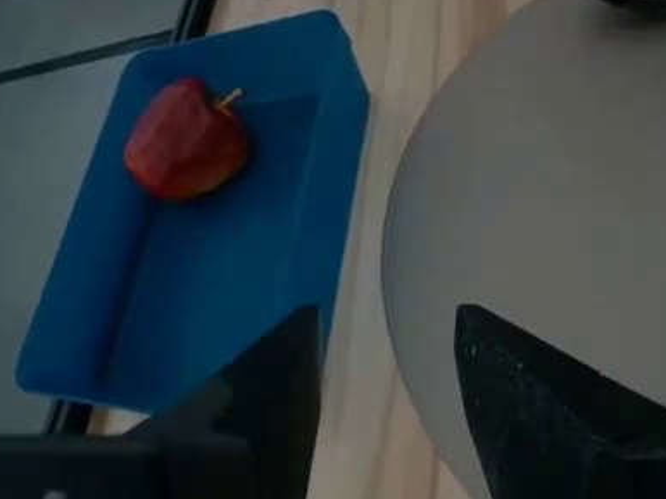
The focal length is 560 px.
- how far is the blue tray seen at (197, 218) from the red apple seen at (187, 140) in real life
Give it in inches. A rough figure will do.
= 3
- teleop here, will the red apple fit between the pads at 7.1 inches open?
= yes
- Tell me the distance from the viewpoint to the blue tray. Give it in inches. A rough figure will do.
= 17
